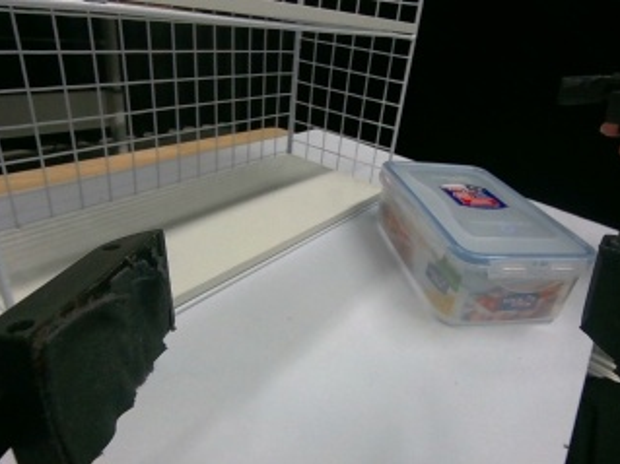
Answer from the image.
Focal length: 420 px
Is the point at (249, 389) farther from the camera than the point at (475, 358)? No
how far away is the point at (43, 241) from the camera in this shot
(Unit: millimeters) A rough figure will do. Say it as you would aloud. Three hundred forty-five millimetres
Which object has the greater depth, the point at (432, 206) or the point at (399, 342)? The point at (432, 206)
